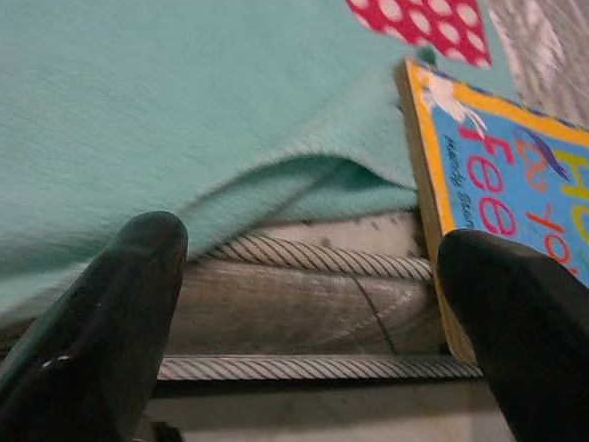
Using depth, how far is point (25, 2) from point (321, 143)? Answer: About 13.3 centimeters.
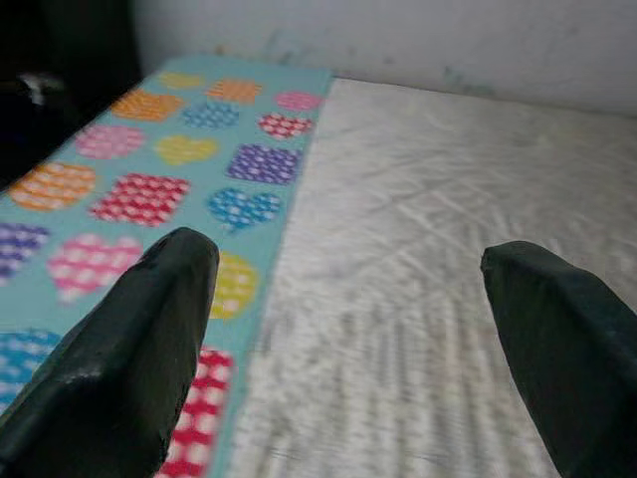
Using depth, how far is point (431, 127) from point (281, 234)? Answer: About 57.8 centimeters.
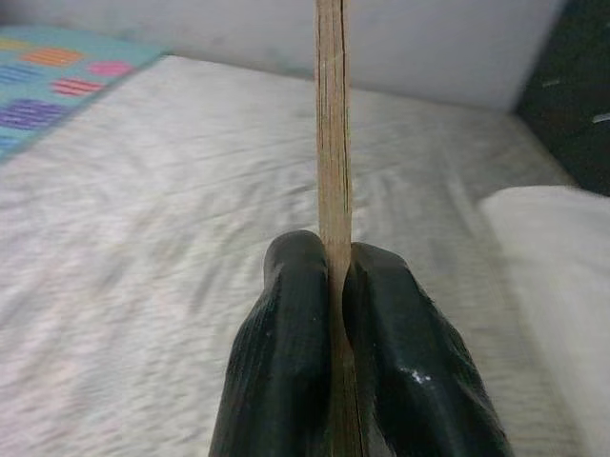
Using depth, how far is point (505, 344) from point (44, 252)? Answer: About 68.3 centimeters.
